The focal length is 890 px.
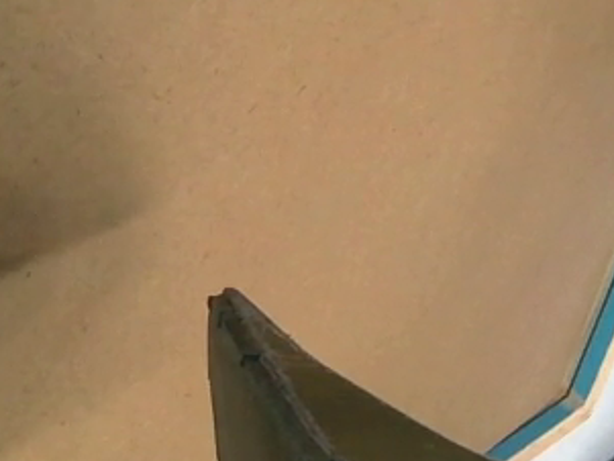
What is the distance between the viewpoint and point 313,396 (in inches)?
3.81

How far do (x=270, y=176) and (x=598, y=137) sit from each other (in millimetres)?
170

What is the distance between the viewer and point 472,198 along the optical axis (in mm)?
280

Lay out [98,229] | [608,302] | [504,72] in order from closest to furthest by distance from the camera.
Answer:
[98,229] → [504,72] → [608,302]

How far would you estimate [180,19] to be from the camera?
0.526ft

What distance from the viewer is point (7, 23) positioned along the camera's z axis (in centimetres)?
13.4

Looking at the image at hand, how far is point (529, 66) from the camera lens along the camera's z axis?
26.8 centimetres

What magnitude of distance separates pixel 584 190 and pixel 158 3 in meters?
0.227

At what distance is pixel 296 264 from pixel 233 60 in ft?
0.216

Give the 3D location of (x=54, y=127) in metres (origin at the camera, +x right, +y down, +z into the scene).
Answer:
(-0.044, -0.018, 0.149)

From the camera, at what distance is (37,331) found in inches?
6.57

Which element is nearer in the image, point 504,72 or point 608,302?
point 504,72

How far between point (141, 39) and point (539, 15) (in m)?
0.140

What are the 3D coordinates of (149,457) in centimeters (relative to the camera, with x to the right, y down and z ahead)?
(-3.9, 5.6, 21.5)

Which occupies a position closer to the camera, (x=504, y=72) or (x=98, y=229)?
(x=98, y=229)

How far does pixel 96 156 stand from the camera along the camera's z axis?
0.521ft

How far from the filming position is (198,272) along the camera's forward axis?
19.7 cm

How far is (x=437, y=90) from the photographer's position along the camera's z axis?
0.237 m

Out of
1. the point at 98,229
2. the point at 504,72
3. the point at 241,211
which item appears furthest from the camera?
the point at 504,72

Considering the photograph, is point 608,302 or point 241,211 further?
point 608,302

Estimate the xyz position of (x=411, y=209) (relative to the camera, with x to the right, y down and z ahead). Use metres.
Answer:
(0.027, -0.006, 0.254)

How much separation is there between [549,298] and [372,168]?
166mm

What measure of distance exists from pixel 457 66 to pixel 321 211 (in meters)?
0.054
